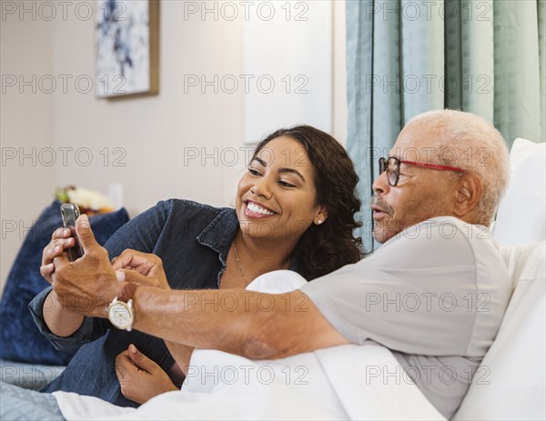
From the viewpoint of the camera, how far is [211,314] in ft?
3.74

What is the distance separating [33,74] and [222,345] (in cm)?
266

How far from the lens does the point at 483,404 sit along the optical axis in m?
1.16

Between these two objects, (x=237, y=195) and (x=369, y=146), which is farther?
(x=369, y=146)

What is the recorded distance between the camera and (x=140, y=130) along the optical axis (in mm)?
3113

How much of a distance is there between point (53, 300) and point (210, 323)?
59 centimetres

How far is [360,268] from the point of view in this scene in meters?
1.18

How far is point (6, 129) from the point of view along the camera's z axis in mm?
3348

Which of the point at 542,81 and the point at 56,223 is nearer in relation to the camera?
the point at 542,81

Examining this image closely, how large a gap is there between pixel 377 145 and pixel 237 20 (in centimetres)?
92

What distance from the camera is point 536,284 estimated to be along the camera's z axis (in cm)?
121

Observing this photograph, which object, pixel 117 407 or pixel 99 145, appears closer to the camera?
pixel 117 407

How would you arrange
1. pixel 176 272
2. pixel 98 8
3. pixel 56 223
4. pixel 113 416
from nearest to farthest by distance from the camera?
pixel 113 416
pixel 176 272
pixel 56 223
pixel 98 8

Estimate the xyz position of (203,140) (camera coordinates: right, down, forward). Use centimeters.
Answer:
(-27, -27, 288)

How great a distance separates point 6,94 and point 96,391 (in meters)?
2.14

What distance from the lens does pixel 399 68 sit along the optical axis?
220 cm

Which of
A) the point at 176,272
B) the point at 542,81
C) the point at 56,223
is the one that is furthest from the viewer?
the point at 56,223

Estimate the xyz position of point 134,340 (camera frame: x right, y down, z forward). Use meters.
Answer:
(-0.31, 0.29, 1.64)

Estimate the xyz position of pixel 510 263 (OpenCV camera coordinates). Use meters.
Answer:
(0.42, 0.09, 1.31)

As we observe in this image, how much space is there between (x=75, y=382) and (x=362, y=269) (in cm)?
83

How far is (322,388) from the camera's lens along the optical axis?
3.69 feet

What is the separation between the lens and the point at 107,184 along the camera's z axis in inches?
129

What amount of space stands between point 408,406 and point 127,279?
1.81 ft
